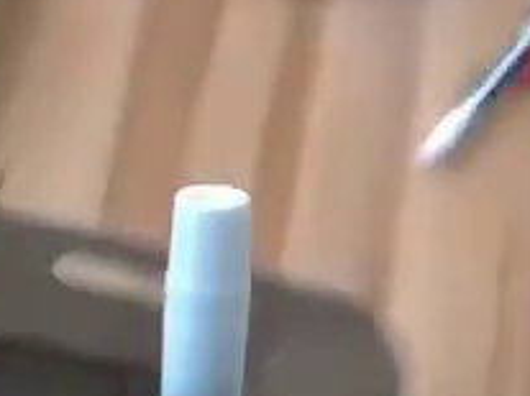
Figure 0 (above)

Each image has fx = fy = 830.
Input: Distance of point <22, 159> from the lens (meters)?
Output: By my estimate, point <22, 159> is 0.299 m from the camera.
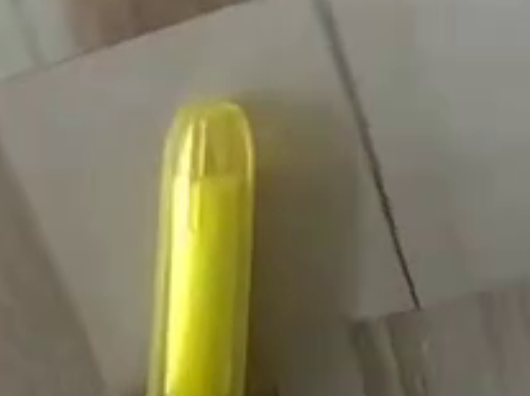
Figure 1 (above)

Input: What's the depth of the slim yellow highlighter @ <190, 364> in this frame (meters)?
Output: From where the picture was taken, the slim yellow highlighter @ <190, 364> is about 0.092 m away.
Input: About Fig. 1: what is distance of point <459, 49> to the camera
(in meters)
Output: The camera's distance to point <459, 49> comes out to 0.091 m.
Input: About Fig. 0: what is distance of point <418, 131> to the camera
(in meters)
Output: The depth at point <418, 131> is 0.347 m.
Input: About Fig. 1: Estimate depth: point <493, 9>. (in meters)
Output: The camera sees point <493, 9> at a depth of 0.091 m.
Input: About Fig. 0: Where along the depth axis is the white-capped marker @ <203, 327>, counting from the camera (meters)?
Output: The distance between the lens and the white-capped marker @ <203, 327> is 0.089 m.
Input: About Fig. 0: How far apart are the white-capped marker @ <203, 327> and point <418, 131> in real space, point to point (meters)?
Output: The real-world distance between the white-capped marker @ <203, 327> and point <418, 131> is approximately 0.268 m.
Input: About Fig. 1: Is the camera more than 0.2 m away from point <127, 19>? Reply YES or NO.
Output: NO
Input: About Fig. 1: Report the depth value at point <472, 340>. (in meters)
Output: The depth of point <472, 340> is 0.098 m.
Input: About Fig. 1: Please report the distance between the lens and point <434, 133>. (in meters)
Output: The z-distance from the camera to point <434, 133> is 0.093 m.
